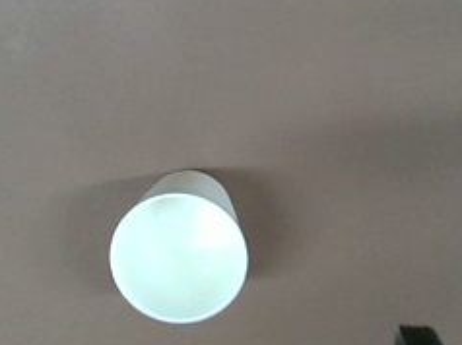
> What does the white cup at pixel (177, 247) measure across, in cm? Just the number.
7.9
